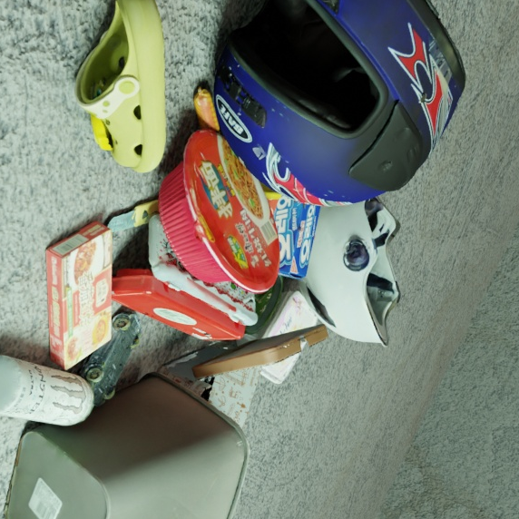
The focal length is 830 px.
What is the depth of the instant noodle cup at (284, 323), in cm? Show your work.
Edge pixels: (305, 296), (261, 375)
Actual span ~ 14.6 cm
Apparent span = sqrt((305 - 261)**2 + (375 - 296)**2) = 90 px
Distance = focal length * actual span / apparent span = 830 * 14.6 / 90 = 134.6 cm
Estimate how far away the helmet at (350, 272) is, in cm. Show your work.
Edge pixels: (354, 203), (355, 341)
Actual span ~ 21.4 cm
Apparent span = sqrt((355 - 354)**2 + (341 - 203)**2) = 138 px
Distance = focal length * actual span / apparent span = 830 * 21.4 / 138 = 128.7 cm
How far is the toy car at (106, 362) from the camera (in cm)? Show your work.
Edge pixels: (136, 313), (94, 404)
Actual span ~ 11.8 cm
Apparent span = sqrt((136 - 94)**2 + (404 - 313)**2) = 100 px
Distance = focal length * actual span / apparent span = 830 * 11.8 / 100 = 97.9 cm
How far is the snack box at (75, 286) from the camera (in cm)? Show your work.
Edge pixels: (78, 230), (81, 360)
Actual span ~ 13.9 cm
Apparent span = sqrt((81 - 78)**2 + (360 - 230)**2) = 130 px
Distance = focal length * actual span / apparent span = 830 * 13.9 / 130 = 88.7 cm
